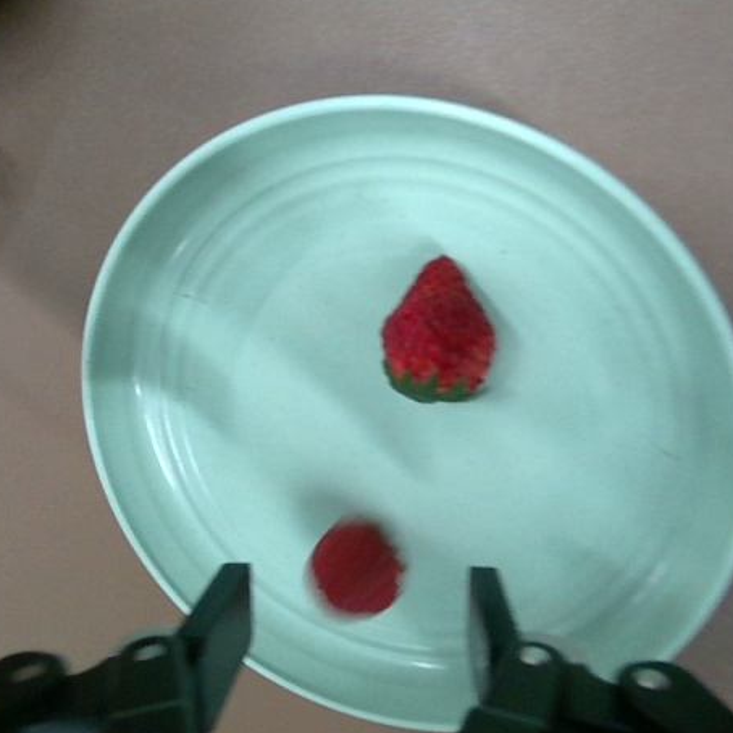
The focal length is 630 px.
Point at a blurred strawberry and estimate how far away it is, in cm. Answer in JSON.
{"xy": [356, 567], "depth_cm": 21.2}
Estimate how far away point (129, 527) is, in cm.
21.5
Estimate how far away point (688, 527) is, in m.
0.175
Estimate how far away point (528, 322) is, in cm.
17.9
